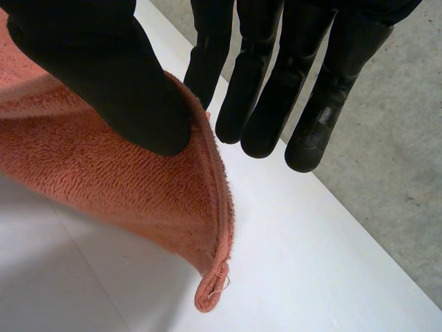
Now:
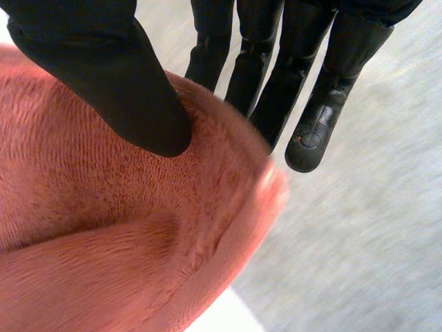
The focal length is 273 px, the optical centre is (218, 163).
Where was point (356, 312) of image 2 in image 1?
out of view
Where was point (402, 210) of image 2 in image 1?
out of view
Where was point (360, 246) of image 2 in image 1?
out of view
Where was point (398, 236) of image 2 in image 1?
out of view
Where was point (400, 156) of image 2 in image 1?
out of view
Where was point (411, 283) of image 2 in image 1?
out of view
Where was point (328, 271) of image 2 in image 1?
out of view
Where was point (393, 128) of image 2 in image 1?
out of view
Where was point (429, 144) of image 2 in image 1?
out of view
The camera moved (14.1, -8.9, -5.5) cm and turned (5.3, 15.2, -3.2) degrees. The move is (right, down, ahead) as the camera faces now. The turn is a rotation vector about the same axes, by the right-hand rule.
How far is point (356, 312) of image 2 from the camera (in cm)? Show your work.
In image 1: out of view, so can't triangulate
Depth by eye: about 60.8 cm
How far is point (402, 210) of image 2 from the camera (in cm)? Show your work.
In image 1: out of view, so can't triangulate
Depth by eye: about 57.6 cm
